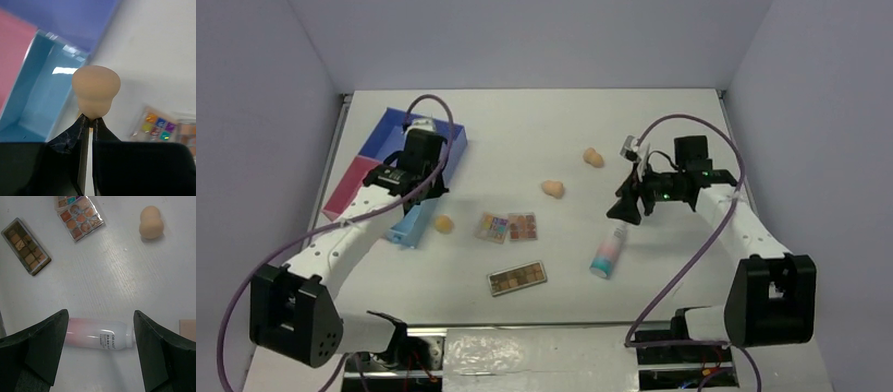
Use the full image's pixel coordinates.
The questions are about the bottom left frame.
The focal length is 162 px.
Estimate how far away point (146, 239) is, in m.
0.286
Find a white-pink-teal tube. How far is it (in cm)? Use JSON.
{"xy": [98, 335], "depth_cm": 23.2}
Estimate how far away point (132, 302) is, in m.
0.273
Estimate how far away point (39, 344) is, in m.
0.090
